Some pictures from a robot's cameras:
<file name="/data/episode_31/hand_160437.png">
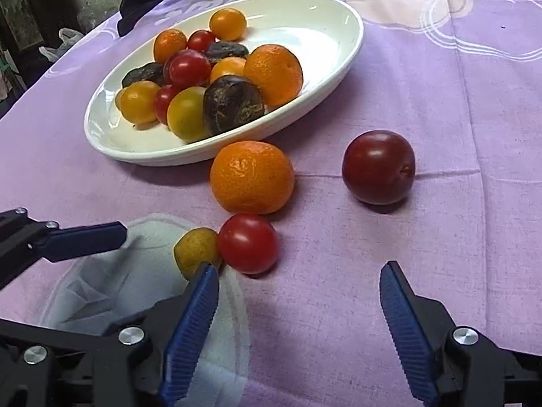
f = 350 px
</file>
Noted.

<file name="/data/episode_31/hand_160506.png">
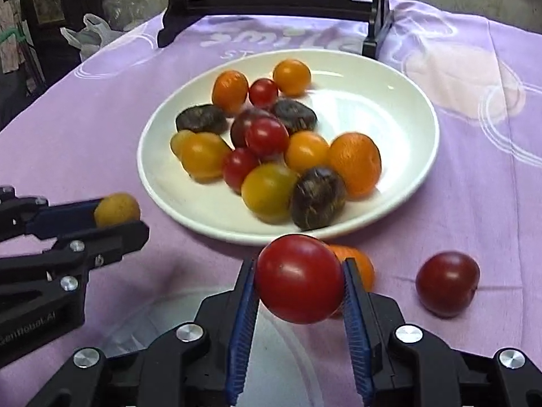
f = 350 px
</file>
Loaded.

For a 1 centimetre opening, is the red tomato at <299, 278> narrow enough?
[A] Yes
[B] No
B
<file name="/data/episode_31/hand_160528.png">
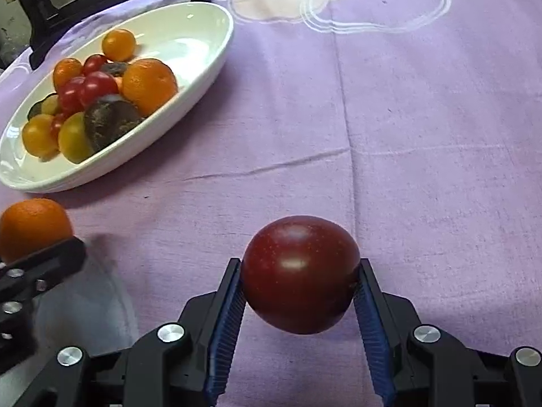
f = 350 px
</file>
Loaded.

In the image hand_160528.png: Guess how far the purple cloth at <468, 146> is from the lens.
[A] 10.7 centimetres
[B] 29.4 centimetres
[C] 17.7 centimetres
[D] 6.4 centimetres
C
